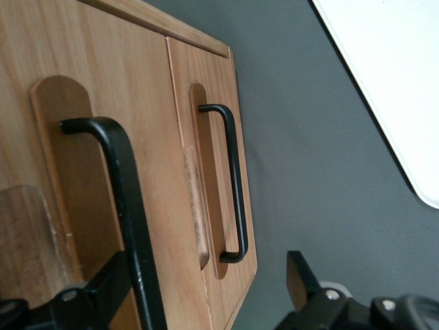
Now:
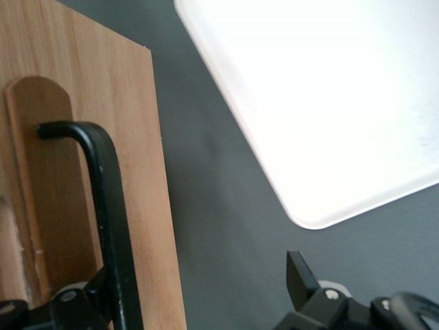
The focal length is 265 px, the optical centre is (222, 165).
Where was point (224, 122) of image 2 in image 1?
[339, 88]
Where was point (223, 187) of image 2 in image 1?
[332, 161]
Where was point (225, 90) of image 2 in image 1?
[343, 49]
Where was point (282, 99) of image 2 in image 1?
[420, 56]
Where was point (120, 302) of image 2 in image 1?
on the gripper
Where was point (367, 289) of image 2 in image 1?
out of view
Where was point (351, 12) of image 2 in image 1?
out of view
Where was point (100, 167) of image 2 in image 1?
on the gripper
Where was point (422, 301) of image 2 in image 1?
on the gripper
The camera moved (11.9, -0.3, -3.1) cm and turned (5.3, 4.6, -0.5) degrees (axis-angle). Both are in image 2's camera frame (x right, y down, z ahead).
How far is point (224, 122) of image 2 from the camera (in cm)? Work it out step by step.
Match in image 1: (339, 88)
Lens distortion: small
Corrected for the turn = (339, 88) rotated by (-5.3, -4.6, 0.5) degrees = (313, 117)
Parallax in x = 313 - 224 = 89 px
Pixels from centre = 313 - 222 = 91 px
Depth = (focal length * move right - pixels from centre * move ahead) / parallax = (265 * 11.9 - 91 * (-3.1)) / 89 = (3153.5 - (-282.1)) / 89 = 3435.6 / 89 = 38.6 cm
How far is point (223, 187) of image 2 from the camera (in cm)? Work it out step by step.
Match in image 1: (332, 161)
Lens distortion: small
Corrected for the turn = (332, 161) rotated by (-5.3, -4.6, 0.5) degrees = (308, 186)
Parallax in x = 308 - 223 = 85 px
Pixels from centre = 308 - 222 = 86 px
Depth = (focal length * move right - pixels from centre * move ahead) / parallax = (265 * 11.9 - 86 * (-3.1)) / 85 = (3153.5 - (-266.6)) / 85 = 3420.1 / 85 = 40.2 cm
